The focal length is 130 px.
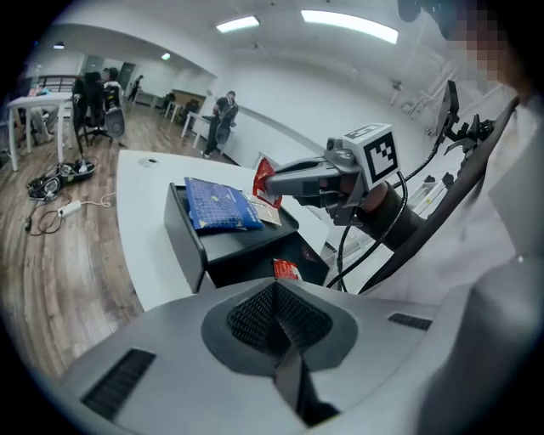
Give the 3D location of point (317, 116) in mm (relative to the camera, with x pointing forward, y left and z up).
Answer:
(2056, -850, 1909)

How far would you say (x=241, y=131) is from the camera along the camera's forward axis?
9.429 ft

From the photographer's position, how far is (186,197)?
169mm

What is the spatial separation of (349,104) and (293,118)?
1131mm

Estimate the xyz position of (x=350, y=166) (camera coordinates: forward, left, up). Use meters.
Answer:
(0.143, -0.097, 0.061)

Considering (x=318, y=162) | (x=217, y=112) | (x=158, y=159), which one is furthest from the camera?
(x=217, y=112)

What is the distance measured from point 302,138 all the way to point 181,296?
2.847 metres

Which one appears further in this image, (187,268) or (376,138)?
(187,268)

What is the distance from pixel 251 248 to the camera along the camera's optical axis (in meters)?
0.171

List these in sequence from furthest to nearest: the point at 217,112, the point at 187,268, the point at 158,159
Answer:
the point at 217,112, the point at 158,159, the point at 187,268

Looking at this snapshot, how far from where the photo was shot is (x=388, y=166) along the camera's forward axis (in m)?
0.127

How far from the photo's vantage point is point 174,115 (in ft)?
10.125

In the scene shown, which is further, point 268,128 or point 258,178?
point 268,128

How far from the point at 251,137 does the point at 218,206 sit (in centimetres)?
327.0

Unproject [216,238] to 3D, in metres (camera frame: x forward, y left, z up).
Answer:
(0.147, 0.069, -0.028)

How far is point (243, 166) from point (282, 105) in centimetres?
167.4

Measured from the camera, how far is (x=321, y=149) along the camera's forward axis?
2231mm

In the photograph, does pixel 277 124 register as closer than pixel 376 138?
No

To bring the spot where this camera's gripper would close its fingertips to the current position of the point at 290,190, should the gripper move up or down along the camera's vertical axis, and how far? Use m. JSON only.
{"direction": "up", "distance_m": 0.085}

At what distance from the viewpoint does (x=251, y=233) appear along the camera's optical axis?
194 millimetres

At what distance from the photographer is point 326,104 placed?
74.94 inches

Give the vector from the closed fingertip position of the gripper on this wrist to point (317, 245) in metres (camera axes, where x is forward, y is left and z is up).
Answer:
(0.356, -0.159, -0.063)

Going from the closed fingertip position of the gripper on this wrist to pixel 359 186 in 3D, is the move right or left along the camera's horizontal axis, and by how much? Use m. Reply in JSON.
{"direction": "right", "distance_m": 0.101}

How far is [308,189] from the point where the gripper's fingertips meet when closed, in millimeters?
106

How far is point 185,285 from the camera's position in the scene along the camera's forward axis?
0.144 m

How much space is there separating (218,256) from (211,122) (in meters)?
3.109

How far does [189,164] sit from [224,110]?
101.85 inches
